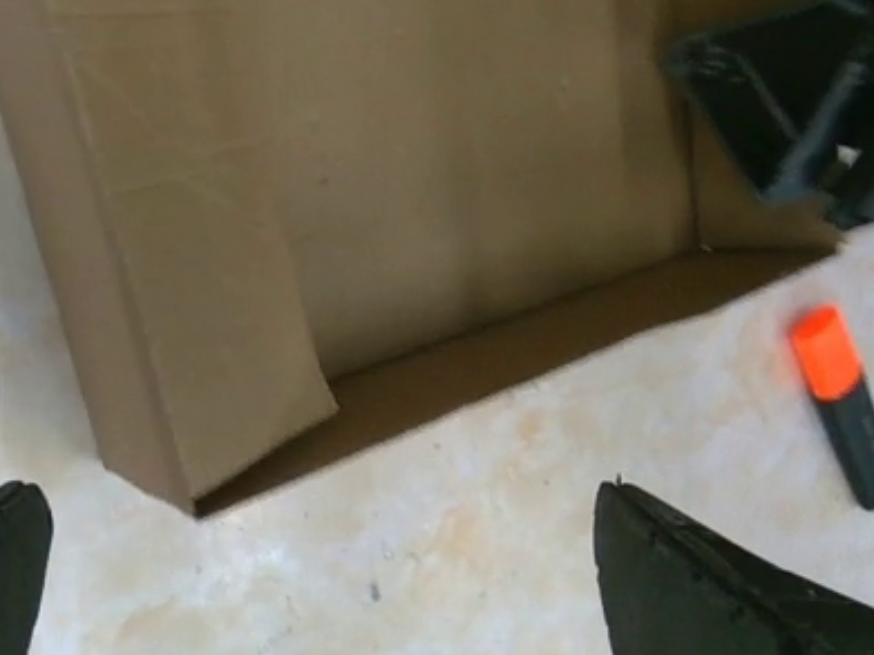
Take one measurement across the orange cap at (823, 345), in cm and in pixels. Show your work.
Actual size ≈ 4.1 cm
Edges: (809, 311), (844, 396)
Size in the image = √((844 - 809)² + (396 - 311)²) = 92 px
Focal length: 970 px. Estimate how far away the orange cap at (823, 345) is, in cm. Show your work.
Depth = focal length × actual size / size in the image = 970 × 4.1 / 92 = 43.2 cm
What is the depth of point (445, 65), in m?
0.326
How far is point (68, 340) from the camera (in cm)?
27.2
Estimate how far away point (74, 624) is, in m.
0.282
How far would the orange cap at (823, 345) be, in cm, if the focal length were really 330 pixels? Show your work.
Depth = focal length × actual size / size in the image = 330 × 4.1 / 92 = 14.7 cm
